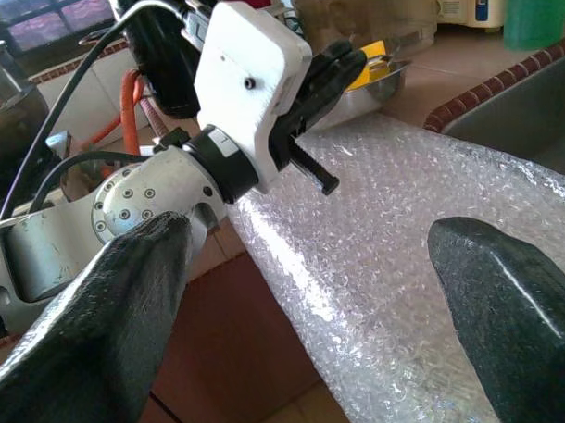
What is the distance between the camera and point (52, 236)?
The picture puts point (52, 236) at a depth of 18.6 cm.
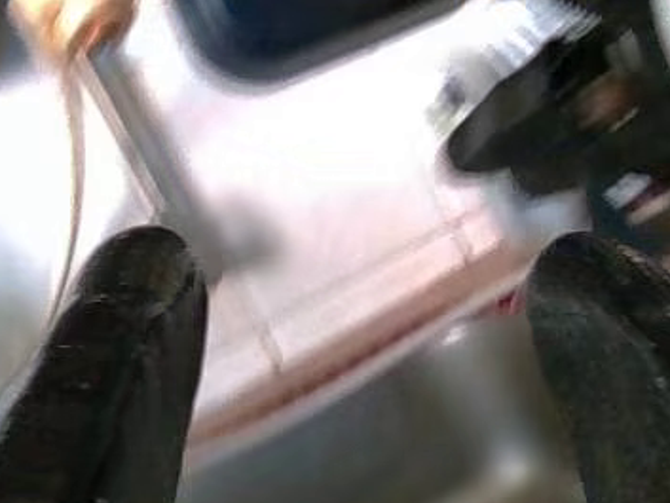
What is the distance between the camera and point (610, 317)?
The picture puts point (610, 317) at a depth of 8.3 cm.
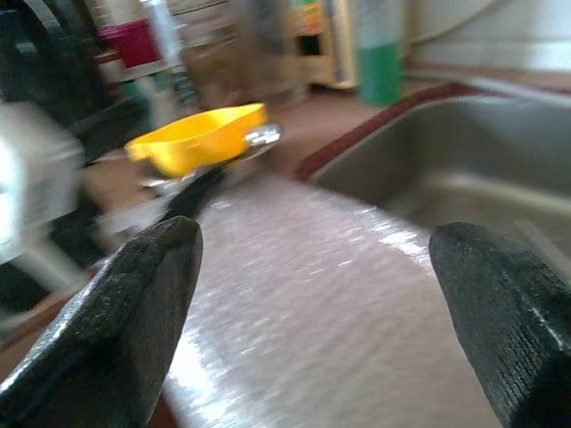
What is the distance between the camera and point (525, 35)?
The picture puts point (525, 35) at a depth of 47.3 cm.
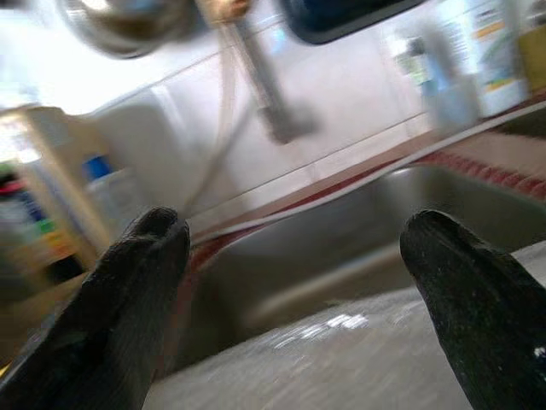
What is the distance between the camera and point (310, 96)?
The picture puts point (310, 96) at a depth of 58.1 cm.
